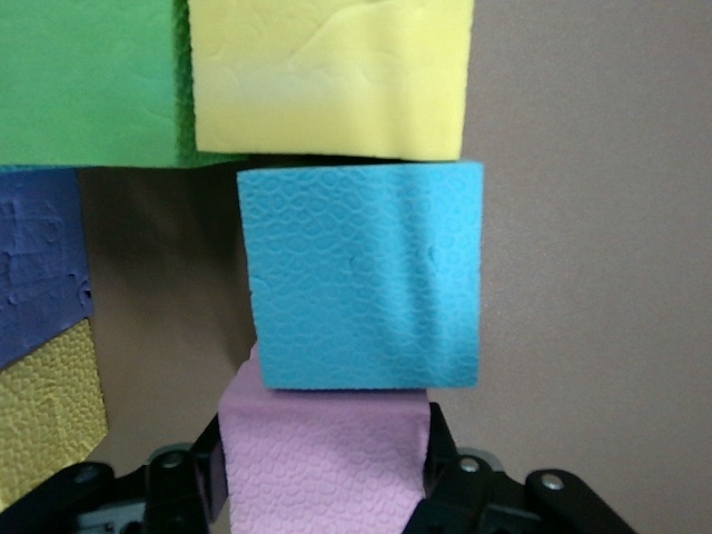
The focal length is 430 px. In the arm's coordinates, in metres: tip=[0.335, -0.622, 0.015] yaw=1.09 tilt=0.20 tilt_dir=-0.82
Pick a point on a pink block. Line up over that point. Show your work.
Pink block: at (323, 473)
Where the gripper would land: (332, 434)
Offset right in the picture ~ 0.003 m
Offset up in the picture ~ 0.014 m, after correcting for the viewing angle (in raw pixels, the point is below the landing spot)
Picture right, in the arm's axes = (cos(yaw), sin(yaw)) = (cos(1.09), sin(1.09)) = (0.462, 0.887)
Picture up, in the arm's axes = (-sin(yaw), cos(yaw)) = (-0.887, 0.462)
Move = offset right * picture right + offset up * picture up = 0.003 * (0.462, 0.887) + 0.014 * (-0.887, 0.462) = (-0.011, 0.009) m
Target = tip + move = (0.335, -0.622) + (-0.011, 0.009) = (0.324, -0.613) m
Distance to move = sqrt((-0.011)**2 + 0.009**2) = 0.014 m
Lined up before the move (within 0.02 m)? 0.014 < 0.02, so yes
